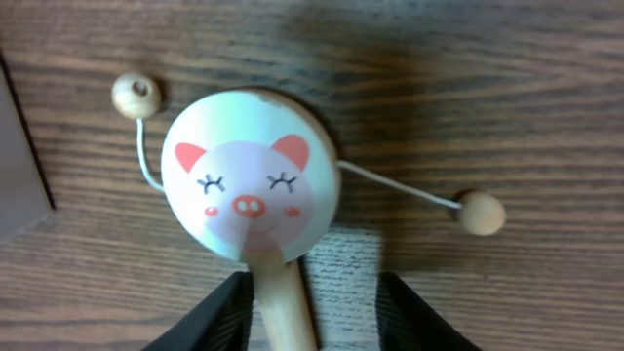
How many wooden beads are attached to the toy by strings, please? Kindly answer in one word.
Two
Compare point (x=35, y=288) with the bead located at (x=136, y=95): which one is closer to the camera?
The bead located at (x=136, y=95)
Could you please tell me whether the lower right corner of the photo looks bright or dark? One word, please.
Dark
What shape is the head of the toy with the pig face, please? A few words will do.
Round, like a disc
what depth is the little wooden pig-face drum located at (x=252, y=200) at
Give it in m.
Approximately 0.083m
